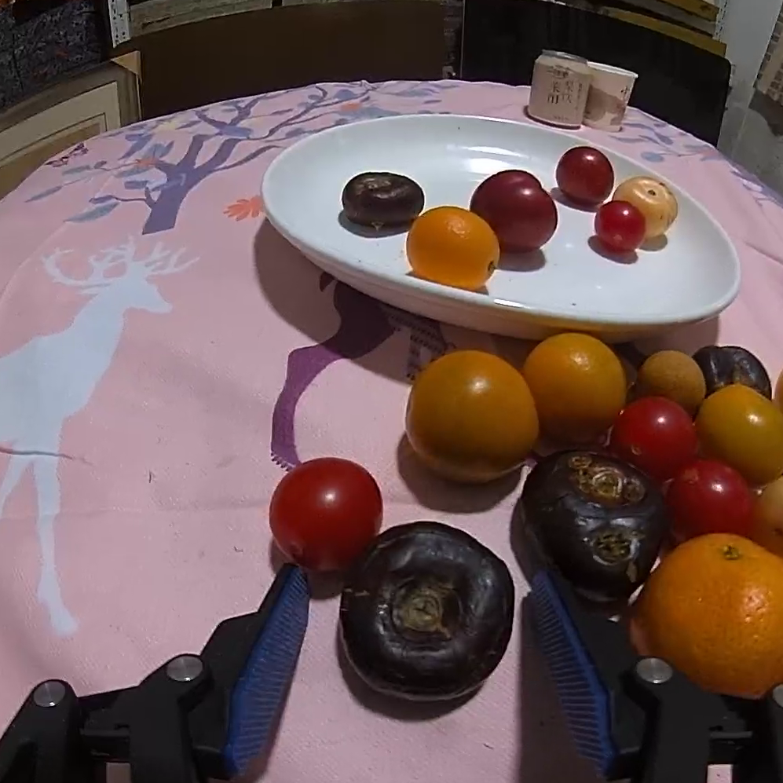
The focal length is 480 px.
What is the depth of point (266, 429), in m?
0.155
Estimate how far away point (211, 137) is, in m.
0.337
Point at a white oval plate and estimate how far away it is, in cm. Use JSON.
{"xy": [678, 294], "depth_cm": 20.7}
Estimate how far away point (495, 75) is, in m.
1.001
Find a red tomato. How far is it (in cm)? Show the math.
Pixel: (325, 514)
Opposite edges: (284, 559), (362, 467)
Apparent size = √((362 − 284)² + (559 − 467)²) = 121 px
Actual size ≈ 3.1 cm
Depth = focal length × actual size / apparent size = 480 × 3.1 / 121 = 12.3 cm
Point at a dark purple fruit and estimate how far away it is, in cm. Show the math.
Pixel: (427, 633)
Opposite edges: (341, 598), (512, 626)
Apparent size = √((512 − 341)² + (626 − 598)²) = 173 px
Actual size ≈ 3.9 cm
Depth = focal length × actual size / apparent size = 480 × 3.9 / 173 = 10.8 cm
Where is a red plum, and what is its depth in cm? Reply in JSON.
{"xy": [514, 211], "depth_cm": 19.3}
